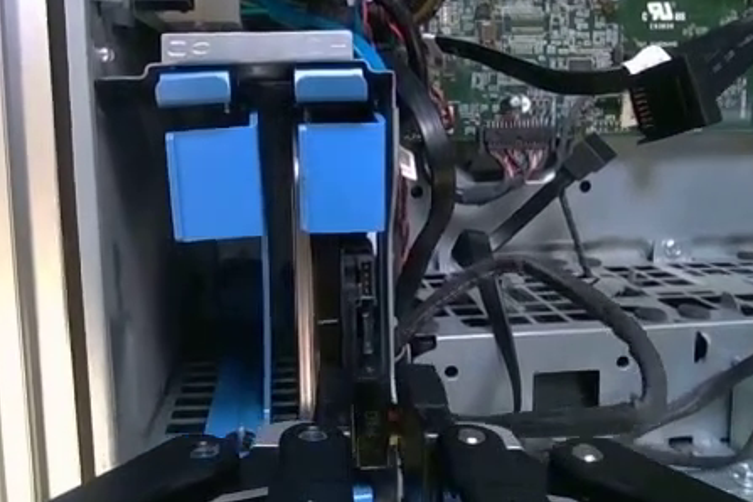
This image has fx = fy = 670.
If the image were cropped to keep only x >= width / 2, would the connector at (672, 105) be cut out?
No
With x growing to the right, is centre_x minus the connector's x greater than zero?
No
